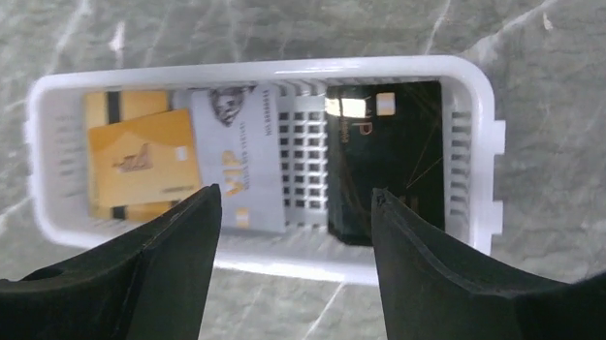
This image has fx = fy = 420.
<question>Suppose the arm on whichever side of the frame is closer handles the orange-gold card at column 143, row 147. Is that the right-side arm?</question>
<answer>No.</answer>
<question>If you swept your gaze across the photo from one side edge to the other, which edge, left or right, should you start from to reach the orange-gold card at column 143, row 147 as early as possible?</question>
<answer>Left.</answer>
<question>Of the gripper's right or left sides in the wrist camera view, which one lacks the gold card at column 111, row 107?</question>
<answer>Right.</answer>
